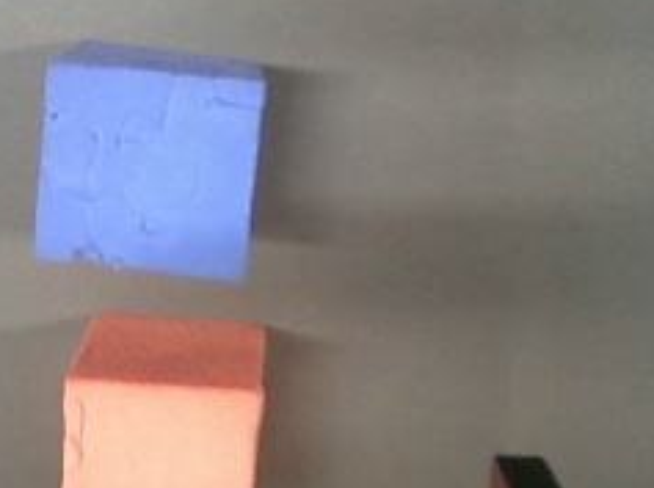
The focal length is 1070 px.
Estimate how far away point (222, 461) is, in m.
0.318
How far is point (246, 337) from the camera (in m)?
0.362
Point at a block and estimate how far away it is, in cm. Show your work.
Position in the image: (153, 133)
Opposite edges: (43, 149), (254, 170)
Span in the image = sqrt((254 - 43)^2 + (170 - 149)^2) = 212 px
Physical span ≈ 6.0 cm
Distance = focal length * physical span / span in the image = 1070 * 6.0 / 212 = 30.3 cm
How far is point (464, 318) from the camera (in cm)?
37.2
